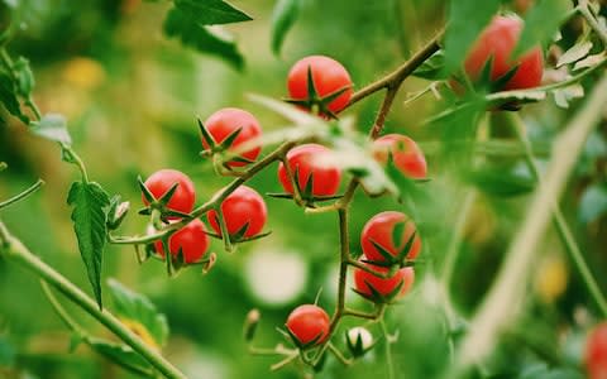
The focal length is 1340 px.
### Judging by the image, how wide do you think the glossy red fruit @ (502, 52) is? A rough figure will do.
2 cm

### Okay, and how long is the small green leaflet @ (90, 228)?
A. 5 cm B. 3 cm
B

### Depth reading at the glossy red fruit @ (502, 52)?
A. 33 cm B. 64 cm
A

